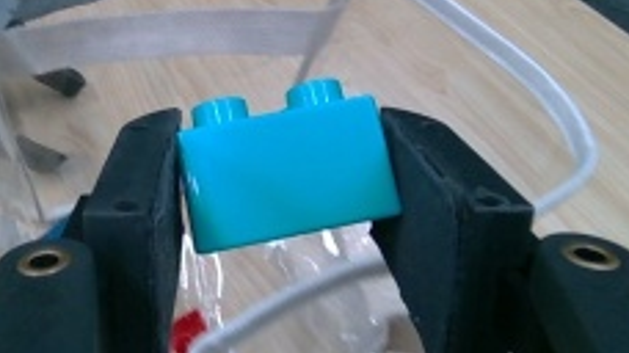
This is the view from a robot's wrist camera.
**What length does the glossy turquoise studded brick have?**
about 3.1 cm

**Before I do anything, I need to know how wide the glossy turquoise studded brick is.**
about 1.9 cm

**distance from camera to the glossy turquoise studded brick?**
about 9.1 cm

